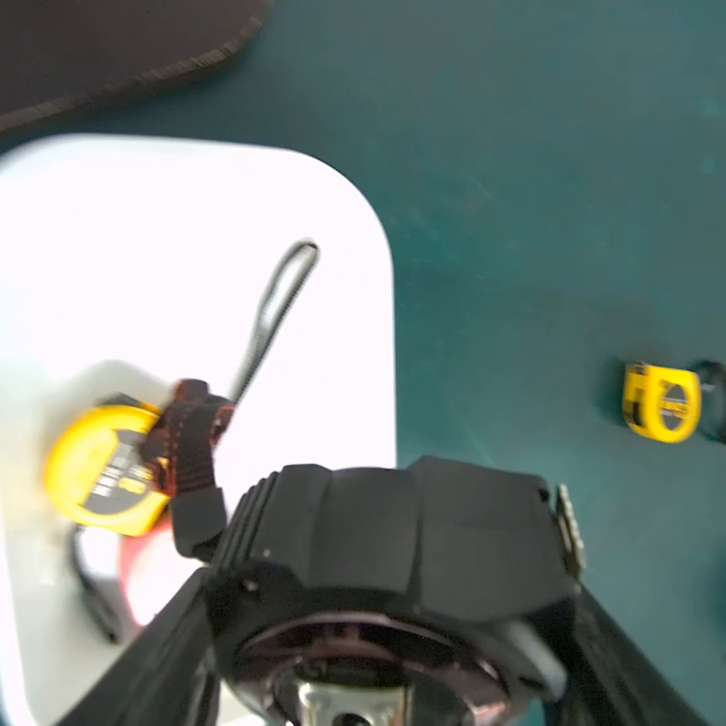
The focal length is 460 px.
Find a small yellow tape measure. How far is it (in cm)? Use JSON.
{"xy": [663, 392], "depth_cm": 34.3}
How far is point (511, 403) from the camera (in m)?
0.322
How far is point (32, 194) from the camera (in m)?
0.169
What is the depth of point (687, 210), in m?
0.362
